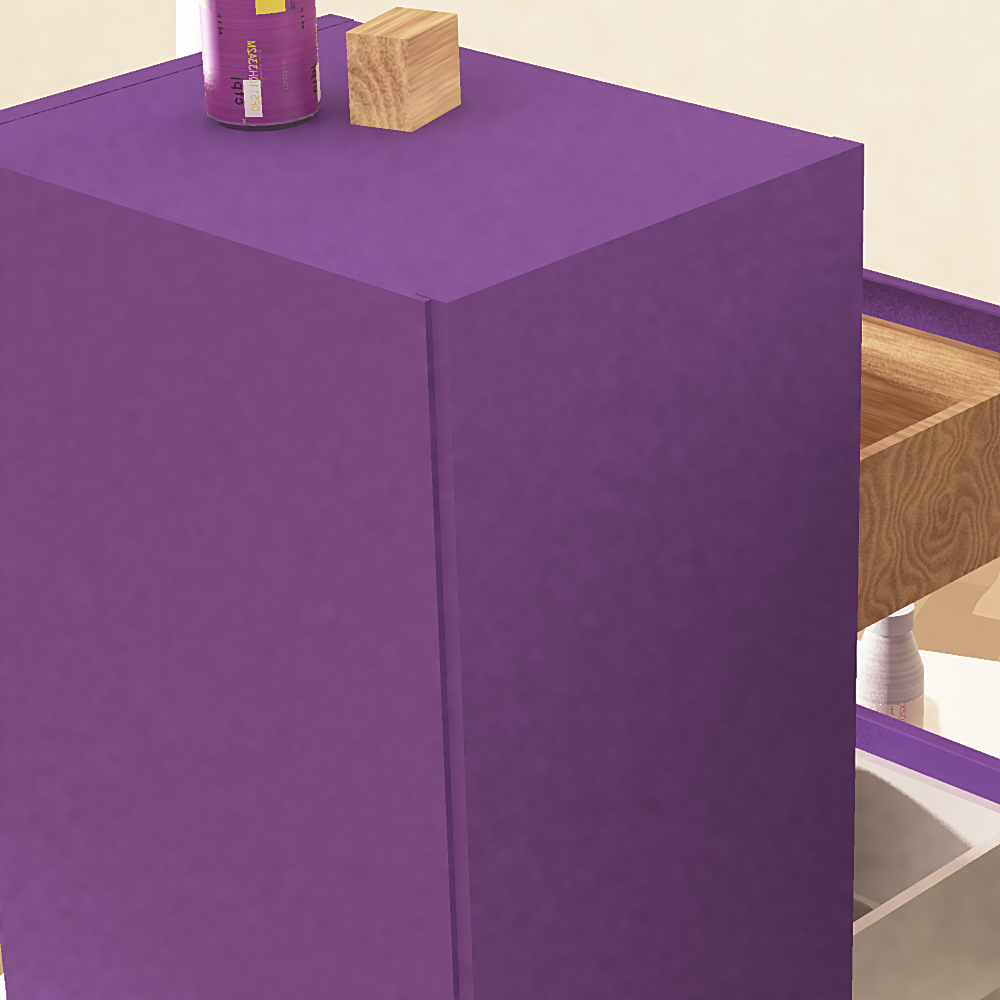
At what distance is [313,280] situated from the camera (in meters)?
1.345

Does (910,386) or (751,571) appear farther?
(910,386)

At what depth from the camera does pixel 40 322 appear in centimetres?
149.2

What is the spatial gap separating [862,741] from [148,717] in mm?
498

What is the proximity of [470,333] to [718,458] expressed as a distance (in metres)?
0.182

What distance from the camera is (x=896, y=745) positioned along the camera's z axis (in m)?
1.846

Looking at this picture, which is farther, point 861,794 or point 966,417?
point 861,794

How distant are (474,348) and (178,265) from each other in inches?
6.31

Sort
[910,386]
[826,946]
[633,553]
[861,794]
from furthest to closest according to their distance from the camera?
1. [861,794]
2. [910,386]
3. [826,946]
4. [633,553]

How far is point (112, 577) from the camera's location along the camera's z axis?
1515mm

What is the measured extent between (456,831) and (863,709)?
519 millimetres

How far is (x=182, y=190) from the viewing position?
1437 mm

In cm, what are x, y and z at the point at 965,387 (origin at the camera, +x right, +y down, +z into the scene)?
(24.1, -5.8, 171.4)

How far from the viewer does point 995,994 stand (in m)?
1.830

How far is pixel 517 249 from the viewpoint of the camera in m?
1.354

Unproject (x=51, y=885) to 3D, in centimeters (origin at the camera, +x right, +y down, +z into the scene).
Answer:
(-22.2, 19.1, 163.7)

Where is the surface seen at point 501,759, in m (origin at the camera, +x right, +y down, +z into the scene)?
(0.001, 0.110, 1.397)

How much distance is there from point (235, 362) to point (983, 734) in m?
0.851

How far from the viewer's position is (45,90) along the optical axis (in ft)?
15.804

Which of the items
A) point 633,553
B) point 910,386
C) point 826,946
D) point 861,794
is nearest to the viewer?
point 633,553

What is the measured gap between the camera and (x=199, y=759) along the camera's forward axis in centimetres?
151.1

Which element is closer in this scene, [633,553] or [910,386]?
[633,553]
